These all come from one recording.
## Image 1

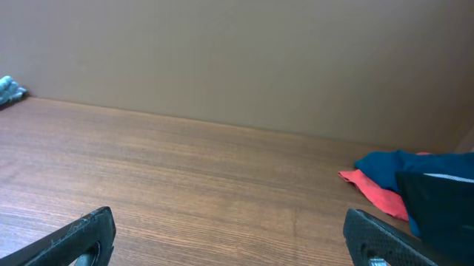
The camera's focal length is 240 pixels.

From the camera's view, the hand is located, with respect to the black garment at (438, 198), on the left.
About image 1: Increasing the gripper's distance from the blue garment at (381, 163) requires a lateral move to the left.
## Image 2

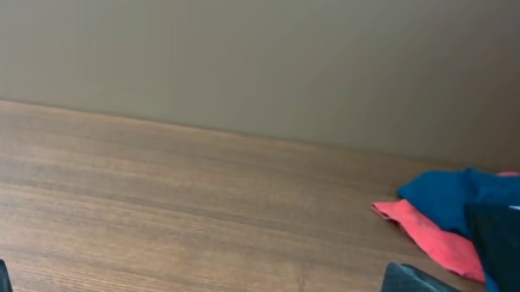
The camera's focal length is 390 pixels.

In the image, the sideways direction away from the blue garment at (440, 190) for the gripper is left.
